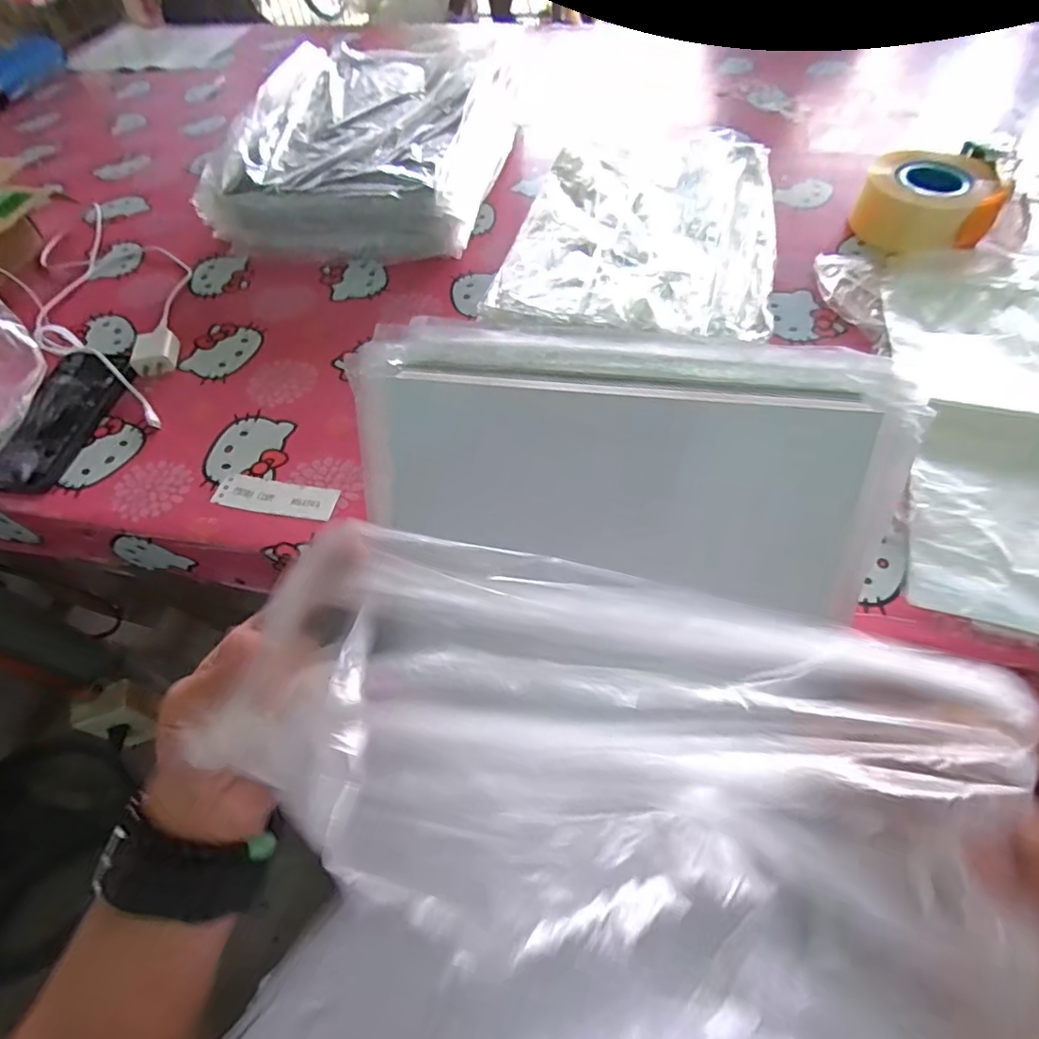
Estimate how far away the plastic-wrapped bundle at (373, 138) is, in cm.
70.4
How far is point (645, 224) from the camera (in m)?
0.575
